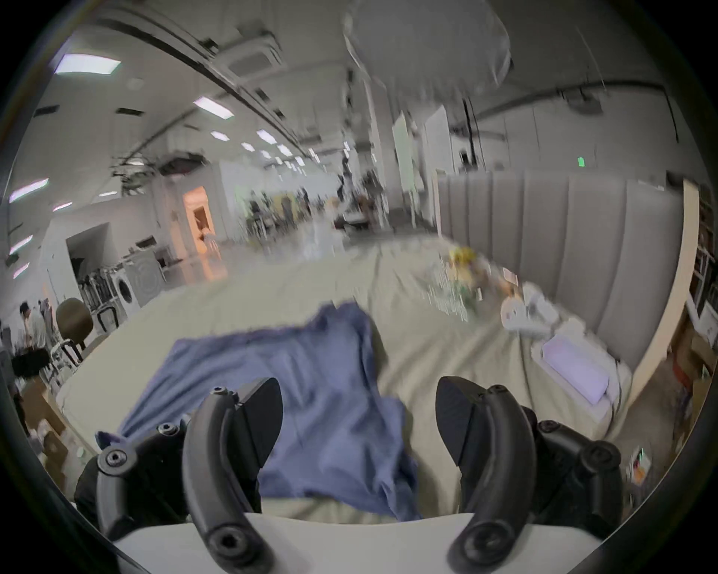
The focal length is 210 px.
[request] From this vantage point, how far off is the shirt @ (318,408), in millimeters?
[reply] Roughly 313 mm
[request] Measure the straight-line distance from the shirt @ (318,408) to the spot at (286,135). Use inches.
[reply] Roughly 328.2 in
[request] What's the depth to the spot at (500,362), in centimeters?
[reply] Roughly 32.7 cm
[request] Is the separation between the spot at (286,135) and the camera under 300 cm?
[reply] No
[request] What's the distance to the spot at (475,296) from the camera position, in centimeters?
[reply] Roughly 52.8 cm
